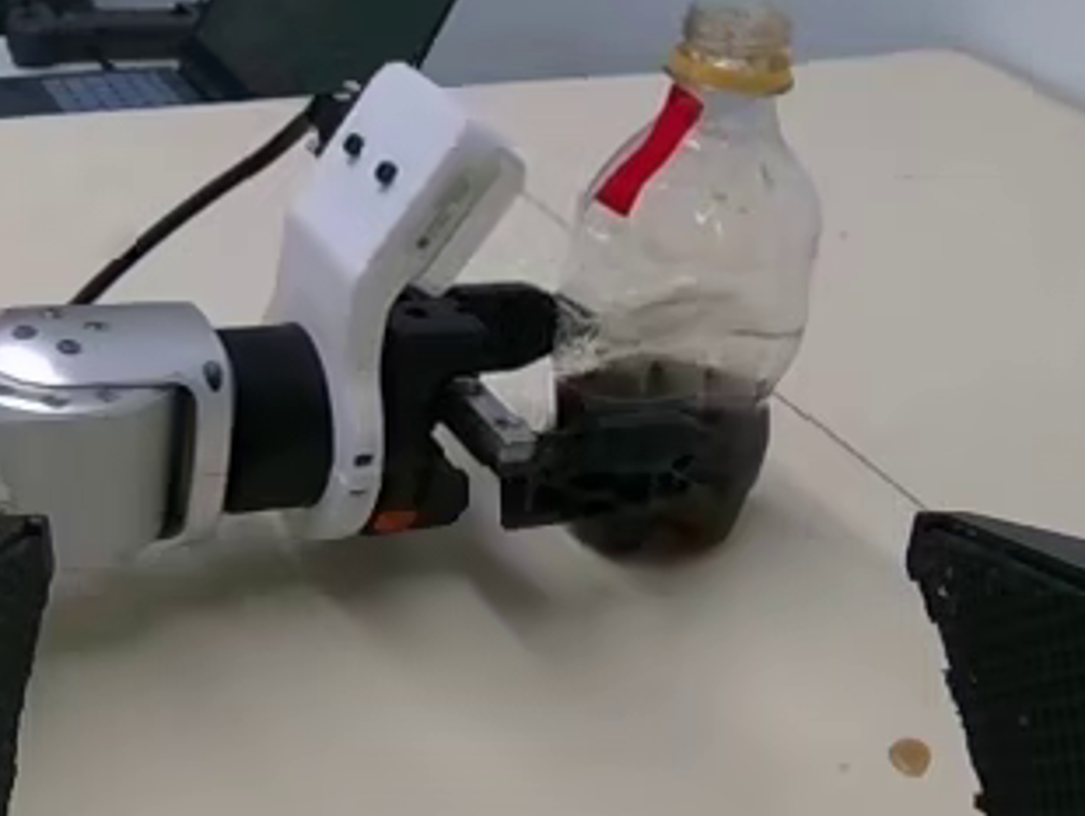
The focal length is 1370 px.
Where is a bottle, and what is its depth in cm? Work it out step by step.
Position in the image: (698, 225)
Endpoints: (648, 557), (727, 9)
Span in the image = √((727 - 648)² + (557 - 9)²) = 554 px
True span ≈ 15.5 cm
Distance from the camera = focal length · true span / span in the image = 1370 · 15.5 / 554 = 38.3 cm
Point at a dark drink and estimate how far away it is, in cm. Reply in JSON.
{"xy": [698, 499], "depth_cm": 38.2}
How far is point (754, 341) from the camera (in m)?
0.37
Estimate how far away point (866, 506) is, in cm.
42.4
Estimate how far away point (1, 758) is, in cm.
9.2
